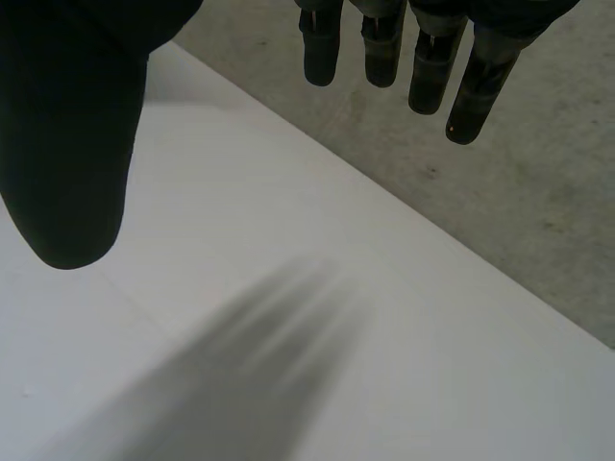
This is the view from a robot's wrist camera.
The Euclidean distance from the surface at x=280, y=145 to the surface at x=512, y=173 measures 38.1cm.
As the crow flies, the surface at x=494, y=285 to the surface at x=301, y=127 is 45.5cm.
The surface at x=596, y=310 lies at a distance from the surface at x=553, y=351 of about 15.7cm.
When the surface at x=553, y=351 and the surface at x=512, y=173 are compared by camera distance, the farther is the surface at x=512, y=173.
The surface at x=280, y=145 is at a depth of 63.3cm.
From the viewpoint of this photo, the surface at x=596, y=310 is 60.5cm away.
